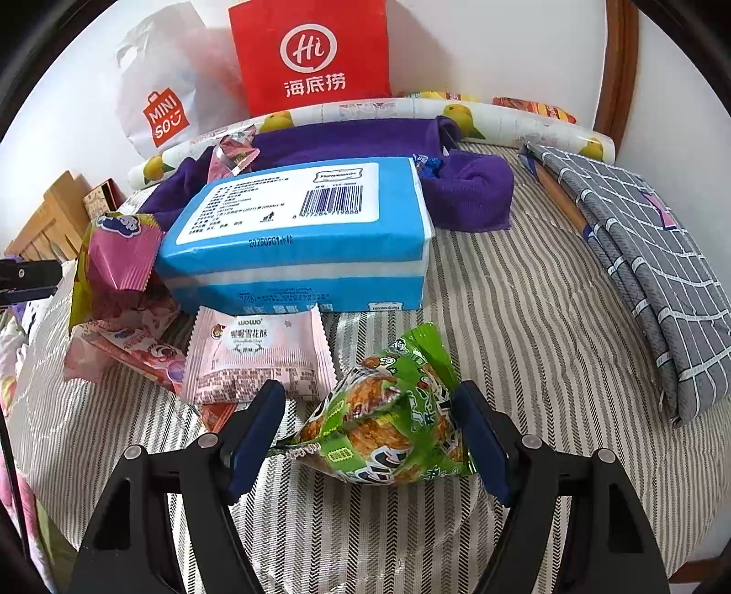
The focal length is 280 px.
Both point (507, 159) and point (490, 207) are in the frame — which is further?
point (507, 159)

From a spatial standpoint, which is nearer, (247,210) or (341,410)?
(341,410)

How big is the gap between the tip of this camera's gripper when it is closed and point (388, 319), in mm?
43

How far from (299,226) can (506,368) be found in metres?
0.12

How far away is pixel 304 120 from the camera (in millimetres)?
313

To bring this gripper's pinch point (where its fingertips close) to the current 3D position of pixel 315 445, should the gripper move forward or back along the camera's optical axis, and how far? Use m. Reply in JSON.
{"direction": "back", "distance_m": 0.039}

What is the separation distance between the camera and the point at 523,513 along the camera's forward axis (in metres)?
0.04

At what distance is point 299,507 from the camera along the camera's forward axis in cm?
9.9

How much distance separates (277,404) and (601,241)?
0.863 feet

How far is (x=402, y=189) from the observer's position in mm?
135

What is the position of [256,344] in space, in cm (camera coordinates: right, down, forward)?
(-5.6, 1.6, 12.8)

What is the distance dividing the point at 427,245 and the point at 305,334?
0.242 feet

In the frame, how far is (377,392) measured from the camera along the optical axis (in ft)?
0.29

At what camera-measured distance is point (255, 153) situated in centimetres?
26.0

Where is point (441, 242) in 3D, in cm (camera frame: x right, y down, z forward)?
(5.1, -5.0, 19.8)

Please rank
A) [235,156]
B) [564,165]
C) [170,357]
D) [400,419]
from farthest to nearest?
[235,156] > [564,165] > [170,357] > [400,419]

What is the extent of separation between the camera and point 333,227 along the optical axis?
0.12 metres

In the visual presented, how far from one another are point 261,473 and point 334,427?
5.7cm

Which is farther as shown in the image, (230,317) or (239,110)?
(239,110)

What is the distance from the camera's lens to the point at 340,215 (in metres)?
0.12

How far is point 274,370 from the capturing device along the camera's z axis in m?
0.12

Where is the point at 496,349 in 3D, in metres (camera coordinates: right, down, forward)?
(0.068, 0.021, 0.141)

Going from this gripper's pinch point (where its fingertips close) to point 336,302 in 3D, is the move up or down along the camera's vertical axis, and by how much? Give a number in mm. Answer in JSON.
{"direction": "up", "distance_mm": 41}

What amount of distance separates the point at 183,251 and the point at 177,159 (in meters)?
0.37

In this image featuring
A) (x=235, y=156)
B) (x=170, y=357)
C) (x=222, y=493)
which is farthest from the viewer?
(x=235, y=156)

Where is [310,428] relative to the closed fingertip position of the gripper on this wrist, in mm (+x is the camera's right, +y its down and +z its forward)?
(-23, 7, -33)

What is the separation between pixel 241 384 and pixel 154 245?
0.318 ft
